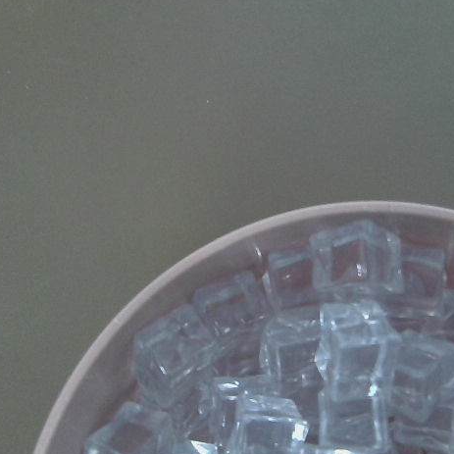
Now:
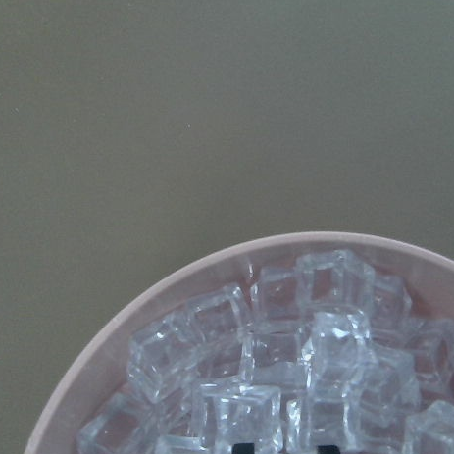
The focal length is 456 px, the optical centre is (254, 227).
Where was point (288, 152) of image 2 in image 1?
[329, 88]
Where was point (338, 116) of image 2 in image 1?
[390, 40]
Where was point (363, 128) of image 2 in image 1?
[422, 53]
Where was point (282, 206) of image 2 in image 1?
[324, 153]
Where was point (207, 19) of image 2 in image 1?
out of view
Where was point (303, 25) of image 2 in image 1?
out of view
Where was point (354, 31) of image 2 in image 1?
out of view
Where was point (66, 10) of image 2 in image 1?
out of view
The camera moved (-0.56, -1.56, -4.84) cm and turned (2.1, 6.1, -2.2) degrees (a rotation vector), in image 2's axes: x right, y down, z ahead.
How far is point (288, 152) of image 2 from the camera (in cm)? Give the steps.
Same point in image 1: (329, 88)
Lens distortion: small
With the camera's turn undone = (329, 88) rotated by (-2.1, -6.1, 2.2) degrees = (284, 110)
Disparity in y = 110 − 152 = -42 px
Pixels from centre = 110 − 227 = -117 px
Depth = (focal length × move down − pixels from centre × move ahead) / disparity = (456 × (-1.56) − (-117) × (-4.84)) / (-42) = (-711.36 − 566.28) / (-42) = -1277.64 / (-42) = 30.4 cm
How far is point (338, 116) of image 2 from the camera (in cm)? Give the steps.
Same point in image 1: (390, 40)
Lens distortion: small
With the camera's turn undone = (390, 40) rotated by (-2.1, -6.1, 2.2) degrees = (344, 68)
Disparity in y = 68 − 116 = -48 px
Pixels from centre = 68 − 227 = -159 px
Depth = (focal length × move down − pixels from centre × move ahead) / disparity = (456 × (-1.56) − (-159) × (-4.84)) / (-48) = (-711.36 − 769.56) / (-48) = -1480.92 / (-48) = 30.9 cm
